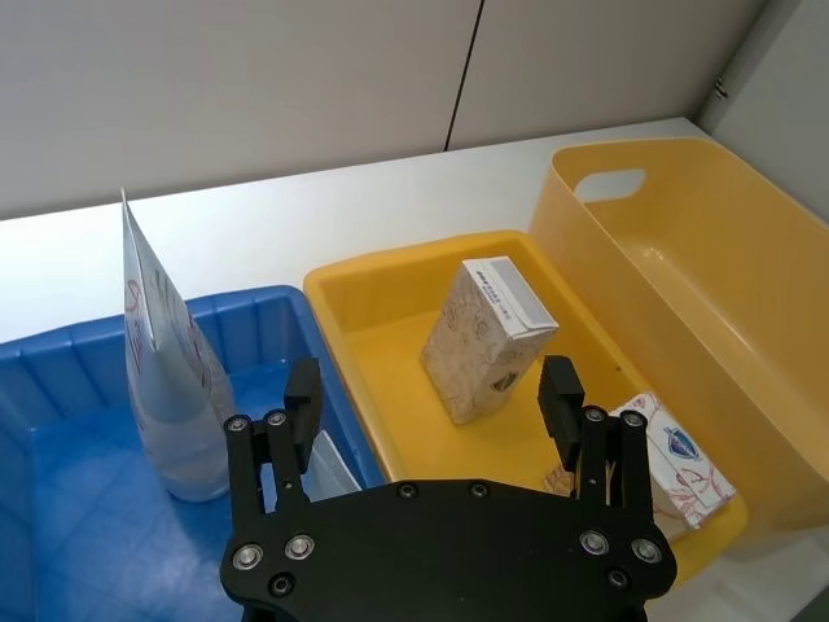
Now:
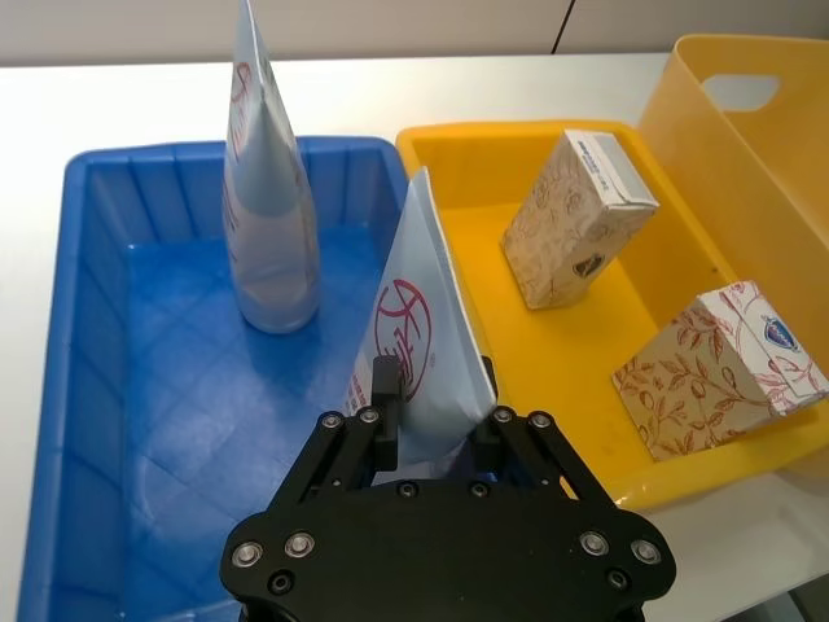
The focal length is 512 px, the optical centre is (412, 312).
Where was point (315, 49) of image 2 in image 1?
[214, 179]
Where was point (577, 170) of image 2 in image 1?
[479, 300]
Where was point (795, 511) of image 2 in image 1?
[729, 582]
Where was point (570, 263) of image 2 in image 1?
[487, 384]
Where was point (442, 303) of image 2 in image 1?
hidden
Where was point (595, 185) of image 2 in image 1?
[497, 316]
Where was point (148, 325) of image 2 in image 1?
[59, 519]
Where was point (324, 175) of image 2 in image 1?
[236, 327]
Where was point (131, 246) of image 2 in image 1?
[33, 429]
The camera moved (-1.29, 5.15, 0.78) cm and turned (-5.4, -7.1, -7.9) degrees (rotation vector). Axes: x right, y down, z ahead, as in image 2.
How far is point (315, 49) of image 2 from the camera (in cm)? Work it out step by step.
Same point in image 1: (214, 179)
Lens distortion: small
Without the rotation = (214, 179) rotated by (5.4, 7.1, 7.9) degrees = (302, 110)
Parallax in y = 110 − 49 = 61 px
Pixels from centre = 110 − 312 = -202 px
Depth = (focal length × move down − pixels from centre × move ahead) / parallax = (512 × 5.15 − (-202) × 0.78) / 61 = (2636.8 − (-157.56)) / 61 = 2794.36 / 61 = 45.8 cm
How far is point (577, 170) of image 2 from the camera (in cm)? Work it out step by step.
Same point in image 1: (479, 300)
Lens distortion: small
Without the rotation = (479, 300) rotated by (5.4, 7.1, 7.9) degrees = (550, 265)
Parallax in y = 265 − 170 = 95 px
Pixels from centre = 265 − 312 = -47 px
Depth = (focal length × move down − pixels from centre × move ahead) / parallax = (512 × 5.15 − (-47) × 0.78) / 95 = (2636.8 − (-36.66)) / 95 = 2673.46 / 95 = 28.1 cm
